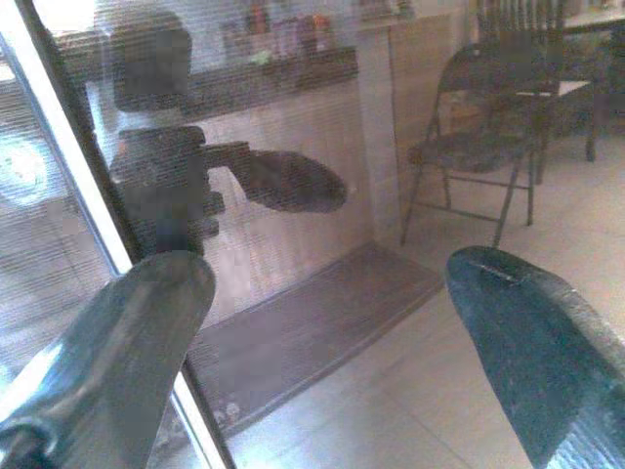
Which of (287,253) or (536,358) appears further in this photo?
(287,253)

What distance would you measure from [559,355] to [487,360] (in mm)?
26

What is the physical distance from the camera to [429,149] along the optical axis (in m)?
0.12

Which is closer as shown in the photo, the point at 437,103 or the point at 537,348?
the point at 537,348

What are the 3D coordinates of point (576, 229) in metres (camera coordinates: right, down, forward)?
(0.095, -0.001, 0.143)

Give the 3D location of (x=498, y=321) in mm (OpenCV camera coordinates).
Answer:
(35, 17, 75)

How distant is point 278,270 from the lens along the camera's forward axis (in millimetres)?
101

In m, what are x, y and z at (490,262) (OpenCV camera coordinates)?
(0.037, 0.006, 0.082)

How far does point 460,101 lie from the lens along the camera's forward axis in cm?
12.3

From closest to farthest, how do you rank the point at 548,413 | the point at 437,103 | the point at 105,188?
the point at 548,413 → the point at 105,188 → the point at 437,103

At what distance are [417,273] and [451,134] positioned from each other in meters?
0.05

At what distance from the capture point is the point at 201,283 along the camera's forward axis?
89mm

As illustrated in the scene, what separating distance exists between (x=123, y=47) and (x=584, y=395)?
0.11 metres

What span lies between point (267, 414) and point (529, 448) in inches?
2.79

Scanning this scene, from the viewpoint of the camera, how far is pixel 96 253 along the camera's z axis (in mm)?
93

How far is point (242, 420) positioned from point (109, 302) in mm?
54

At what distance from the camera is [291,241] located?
0.336 feet

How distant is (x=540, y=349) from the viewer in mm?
62

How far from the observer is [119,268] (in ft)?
0.32

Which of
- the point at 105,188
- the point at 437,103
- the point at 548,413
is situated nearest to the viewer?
the point at 548,413

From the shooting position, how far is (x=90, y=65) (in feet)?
0.26

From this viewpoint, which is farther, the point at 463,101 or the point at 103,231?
the point at 463,101

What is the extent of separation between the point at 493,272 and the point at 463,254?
15 millimetres
